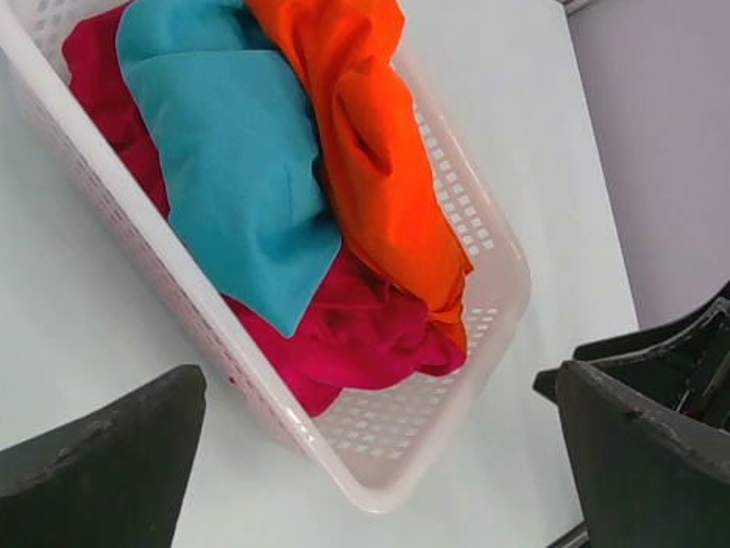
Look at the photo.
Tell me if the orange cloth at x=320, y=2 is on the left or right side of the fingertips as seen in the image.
left

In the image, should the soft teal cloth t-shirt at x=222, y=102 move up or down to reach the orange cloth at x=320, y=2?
up

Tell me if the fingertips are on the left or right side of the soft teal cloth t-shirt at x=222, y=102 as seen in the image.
right

